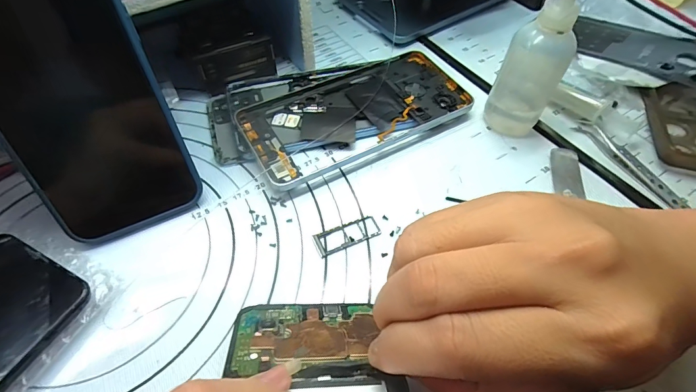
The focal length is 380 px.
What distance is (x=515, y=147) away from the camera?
27.1cm

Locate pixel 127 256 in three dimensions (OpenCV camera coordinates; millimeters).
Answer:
(-123, 34, 211)

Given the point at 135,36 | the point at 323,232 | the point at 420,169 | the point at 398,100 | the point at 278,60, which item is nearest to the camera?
the point at 135,36

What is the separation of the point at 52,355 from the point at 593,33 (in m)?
0.445

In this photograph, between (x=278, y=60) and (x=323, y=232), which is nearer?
(x=323, y=232)

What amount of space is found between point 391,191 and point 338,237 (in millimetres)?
48

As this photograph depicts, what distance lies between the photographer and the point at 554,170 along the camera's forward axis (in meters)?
0.255

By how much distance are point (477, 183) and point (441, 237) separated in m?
0.130

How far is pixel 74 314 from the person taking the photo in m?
0.185

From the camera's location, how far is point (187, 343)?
0.188 m

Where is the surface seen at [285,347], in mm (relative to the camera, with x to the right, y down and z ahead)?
(-27, 65, 163)

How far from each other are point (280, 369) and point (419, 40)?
302 millimetres

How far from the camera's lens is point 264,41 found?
0.922ft

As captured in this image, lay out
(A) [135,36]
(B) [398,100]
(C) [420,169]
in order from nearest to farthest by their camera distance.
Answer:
(A) [135,36]
(C) [420,169]
(B) [398,100]

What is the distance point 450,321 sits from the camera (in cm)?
12.1

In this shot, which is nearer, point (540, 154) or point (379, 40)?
point (540, 154)

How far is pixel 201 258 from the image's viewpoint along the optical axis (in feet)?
0.703

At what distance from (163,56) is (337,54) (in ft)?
0.454

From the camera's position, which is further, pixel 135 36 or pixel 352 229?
pixel 352 229

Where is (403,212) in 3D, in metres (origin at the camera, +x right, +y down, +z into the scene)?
(0.034, 0.010, 0.235)

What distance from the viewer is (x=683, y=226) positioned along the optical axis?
15.1 cm

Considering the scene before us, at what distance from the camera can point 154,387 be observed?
17.7 cm

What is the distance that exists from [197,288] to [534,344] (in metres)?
0.164
